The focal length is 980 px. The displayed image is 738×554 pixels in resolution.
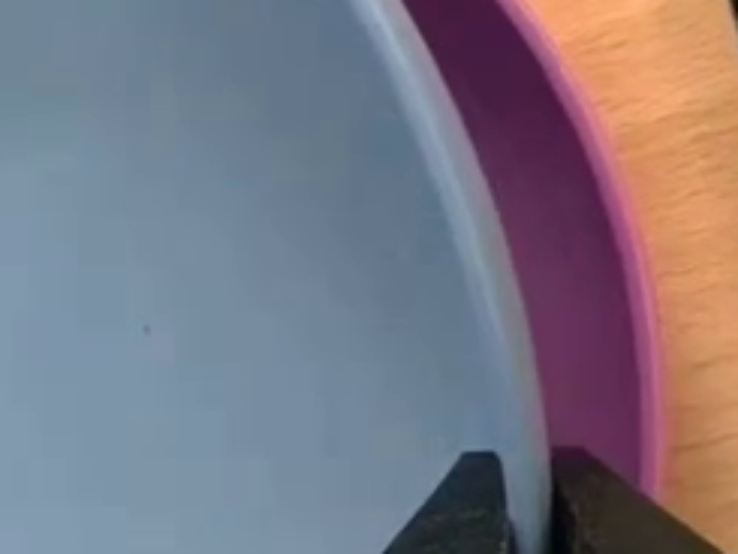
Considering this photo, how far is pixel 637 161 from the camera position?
0.539 feet

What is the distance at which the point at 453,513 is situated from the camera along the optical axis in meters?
0.09

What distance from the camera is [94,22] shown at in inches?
5.64

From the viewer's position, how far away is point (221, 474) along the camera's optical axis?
14.6 cm

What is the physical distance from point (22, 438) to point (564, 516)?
115 mm

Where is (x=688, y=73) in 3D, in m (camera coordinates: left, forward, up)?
(-0.053, 0.160, 0.034)

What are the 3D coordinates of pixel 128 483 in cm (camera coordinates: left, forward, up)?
(3.8, 15.8, -3.3)

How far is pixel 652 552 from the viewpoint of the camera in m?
0.08

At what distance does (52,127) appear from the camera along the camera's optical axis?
0.514ft

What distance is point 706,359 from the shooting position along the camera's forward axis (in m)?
0.16

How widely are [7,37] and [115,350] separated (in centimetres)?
5.1

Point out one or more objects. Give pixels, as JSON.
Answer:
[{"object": "purple plate", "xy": [582, 236]}]

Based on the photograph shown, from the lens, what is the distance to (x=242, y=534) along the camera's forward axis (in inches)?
5.67
